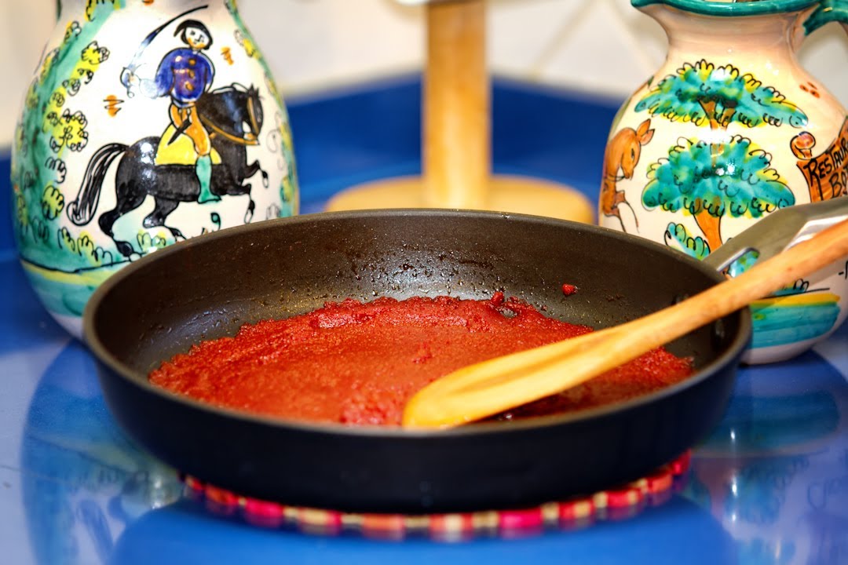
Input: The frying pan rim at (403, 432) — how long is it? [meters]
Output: Physically, the frying pan rim at (403, 432) is about 0.239 m in length.
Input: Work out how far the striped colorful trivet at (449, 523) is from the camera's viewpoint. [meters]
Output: The z-distance from the camera to the striped colorful trivet at (449, 523) is 0.666 m.
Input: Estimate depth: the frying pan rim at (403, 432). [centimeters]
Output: The camera sees the frying pan rim at (403, 432) at a depth of 60.6 cm.
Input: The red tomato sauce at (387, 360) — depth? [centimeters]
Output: The red tomato sauce at (387, 360) is at a depth of 74.5 cm.
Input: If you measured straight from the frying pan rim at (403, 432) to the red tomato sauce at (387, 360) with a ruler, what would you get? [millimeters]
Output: Between the frying pan rim at (403, 432) and the red tomato sauce at (387, 360), the distance is 140 mm.
